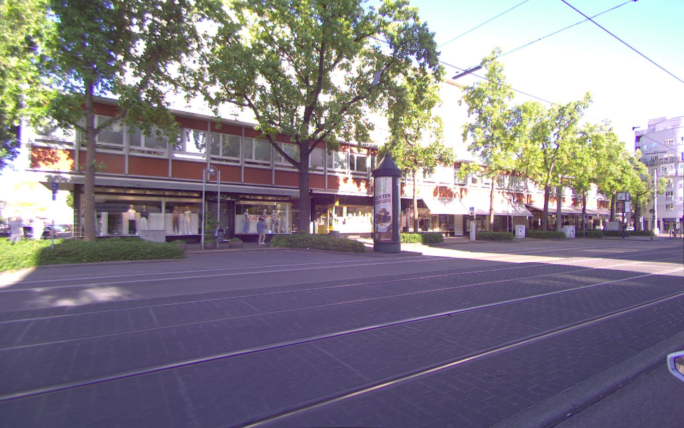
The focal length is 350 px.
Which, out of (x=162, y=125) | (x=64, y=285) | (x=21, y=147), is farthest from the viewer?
(x=21, y=147)

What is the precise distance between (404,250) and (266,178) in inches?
458

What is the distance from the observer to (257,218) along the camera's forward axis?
91.6 feet

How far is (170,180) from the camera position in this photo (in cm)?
2166

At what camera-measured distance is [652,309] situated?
230 inches

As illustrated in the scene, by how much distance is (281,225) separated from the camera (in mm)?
32392

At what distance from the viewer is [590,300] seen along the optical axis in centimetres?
652

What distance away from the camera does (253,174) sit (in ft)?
80.3

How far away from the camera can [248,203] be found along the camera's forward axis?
31685 mm

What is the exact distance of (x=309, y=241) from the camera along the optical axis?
1976 centimetres

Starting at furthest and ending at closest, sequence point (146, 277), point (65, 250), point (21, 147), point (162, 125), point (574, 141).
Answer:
1. point (574, 141)
2. point (21, 147)
3. point (162, 125)
4. point (65, 250)
5. point (146, 277)

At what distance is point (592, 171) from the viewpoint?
128 feet

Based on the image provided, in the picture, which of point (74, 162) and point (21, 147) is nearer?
point (74, 162)

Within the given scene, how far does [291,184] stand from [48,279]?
17608 mm

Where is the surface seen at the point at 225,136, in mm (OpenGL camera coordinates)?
(-7983, 5171, -23554)

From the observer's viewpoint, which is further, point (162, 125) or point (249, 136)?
point (249, 136)

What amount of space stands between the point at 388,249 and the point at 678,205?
94201 mm

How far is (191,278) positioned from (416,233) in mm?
19199

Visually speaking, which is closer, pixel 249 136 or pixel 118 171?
pixel 118 171

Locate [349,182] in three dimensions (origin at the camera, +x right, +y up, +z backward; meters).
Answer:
(0.39, 2.74, -29.42)

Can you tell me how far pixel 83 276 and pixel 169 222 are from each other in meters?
15.1

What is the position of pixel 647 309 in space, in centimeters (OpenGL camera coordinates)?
(519, -152, -600)

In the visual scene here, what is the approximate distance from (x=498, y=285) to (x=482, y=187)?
34257 mm
